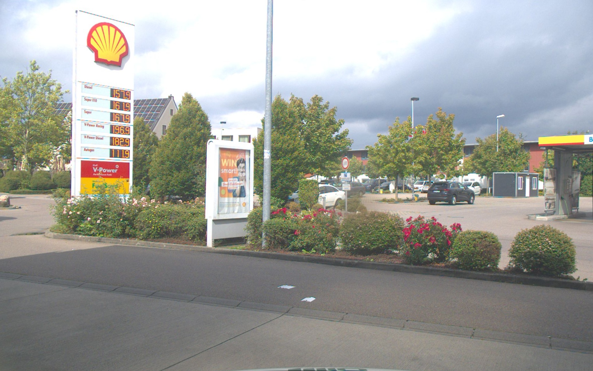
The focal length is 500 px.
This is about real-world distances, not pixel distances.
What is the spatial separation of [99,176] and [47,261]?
6992mm

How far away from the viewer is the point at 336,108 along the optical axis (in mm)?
31962

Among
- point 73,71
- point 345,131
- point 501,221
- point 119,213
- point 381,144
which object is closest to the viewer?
point 119,213

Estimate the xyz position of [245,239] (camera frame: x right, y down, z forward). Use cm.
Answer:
(-162, 157, 1449)

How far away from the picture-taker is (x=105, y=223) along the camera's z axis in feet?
46.4

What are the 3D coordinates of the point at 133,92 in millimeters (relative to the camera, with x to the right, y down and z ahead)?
(-6061, -3089, 17999)

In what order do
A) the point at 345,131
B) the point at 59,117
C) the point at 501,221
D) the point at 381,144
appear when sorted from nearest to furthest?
the point at 501,221
the point at 345,131
the point at 381,144
the point at 59,117

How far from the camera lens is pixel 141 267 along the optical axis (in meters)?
9.66

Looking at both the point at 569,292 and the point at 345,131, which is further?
the point at 345,131

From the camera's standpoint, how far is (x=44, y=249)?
12442mm

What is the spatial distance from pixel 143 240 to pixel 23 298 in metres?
6.15

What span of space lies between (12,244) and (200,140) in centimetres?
1985

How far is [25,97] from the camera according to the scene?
2450 inches

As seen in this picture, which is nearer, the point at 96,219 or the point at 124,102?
the point at 96,219

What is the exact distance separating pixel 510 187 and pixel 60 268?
47.5 metres

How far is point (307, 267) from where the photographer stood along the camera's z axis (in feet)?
31.6

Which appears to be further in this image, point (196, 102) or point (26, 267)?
point (196, 102)

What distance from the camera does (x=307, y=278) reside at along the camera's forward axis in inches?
335

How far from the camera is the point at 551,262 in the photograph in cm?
823

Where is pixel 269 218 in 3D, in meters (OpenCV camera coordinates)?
(-0.77, 0.84, 12.05)

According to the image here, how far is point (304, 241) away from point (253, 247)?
1948 mm

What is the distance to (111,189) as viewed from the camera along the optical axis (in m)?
14.9

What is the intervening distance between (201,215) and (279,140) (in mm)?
12727
